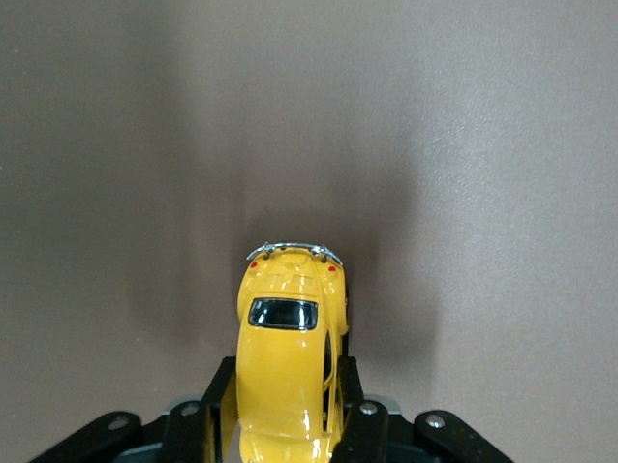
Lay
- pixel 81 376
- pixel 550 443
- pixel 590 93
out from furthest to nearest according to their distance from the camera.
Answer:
pixel 81 376 → pixel 550 443 → pixel 590 93

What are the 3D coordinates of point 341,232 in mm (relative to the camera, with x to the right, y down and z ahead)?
(14, 1, 161)

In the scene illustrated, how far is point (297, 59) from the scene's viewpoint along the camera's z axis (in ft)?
0.501

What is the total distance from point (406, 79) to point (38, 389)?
0.241 meters

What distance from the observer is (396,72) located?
147 millimetres

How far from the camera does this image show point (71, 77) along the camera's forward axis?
17.1 centimetres

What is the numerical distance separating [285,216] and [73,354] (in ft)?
0.446

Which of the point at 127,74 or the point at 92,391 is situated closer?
the point at 127,74

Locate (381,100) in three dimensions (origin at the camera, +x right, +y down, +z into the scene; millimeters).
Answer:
(29, -52, 150)

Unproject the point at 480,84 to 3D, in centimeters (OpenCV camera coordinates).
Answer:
(6.6, -5.6, 14.3)

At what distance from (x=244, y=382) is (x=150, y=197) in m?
0.094

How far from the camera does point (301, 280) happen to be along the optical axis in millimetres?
144

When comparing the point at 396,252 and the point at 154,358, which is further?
the point at 154,358

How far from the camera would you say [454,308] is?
0.517ft

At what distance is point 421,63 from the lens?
146 mm

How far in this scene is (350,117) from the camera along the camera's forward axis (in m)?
0.153

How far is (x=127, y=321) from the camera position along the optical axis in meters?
0.185

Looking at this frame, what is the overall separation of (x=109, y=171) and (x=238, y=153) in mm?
64

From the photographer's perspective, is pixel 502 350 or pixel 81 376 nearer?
pixel 502 350

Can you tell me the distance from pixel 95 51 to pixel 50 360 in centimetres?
15.7

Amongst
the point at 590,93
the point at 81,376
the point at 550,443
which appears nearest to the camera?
the point at 590,93

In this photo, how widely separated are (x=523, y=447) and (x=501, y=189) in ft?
0.375

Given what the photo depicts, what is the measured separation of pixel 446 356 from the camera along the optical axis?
0.161 m
